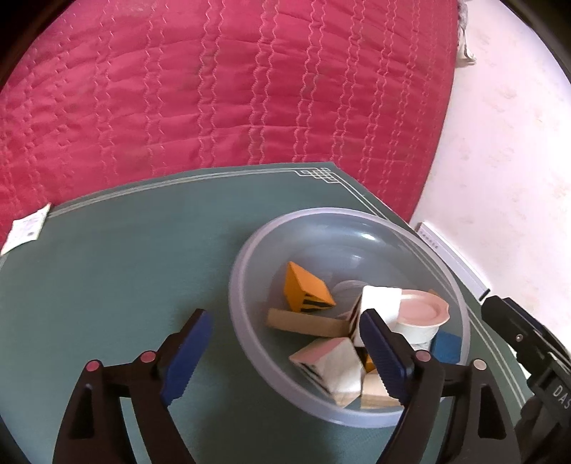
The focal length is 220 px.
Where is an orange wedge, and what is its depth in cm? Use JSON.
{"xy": [305, 293], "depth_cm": 15.5}
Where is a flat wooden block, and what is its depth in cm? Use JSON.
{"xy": [303, 323], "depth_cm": 14.6}
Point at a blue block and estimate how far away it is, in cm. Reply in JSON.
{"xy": [446, 348], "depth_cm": 13.2}
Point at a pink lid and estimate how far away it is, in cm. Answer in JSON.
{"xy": [421, 318], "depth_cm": 14.4}
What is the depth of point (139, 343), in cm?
13.8
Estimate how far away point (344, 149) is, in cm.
48.2
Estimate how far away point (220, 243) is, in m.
0.238
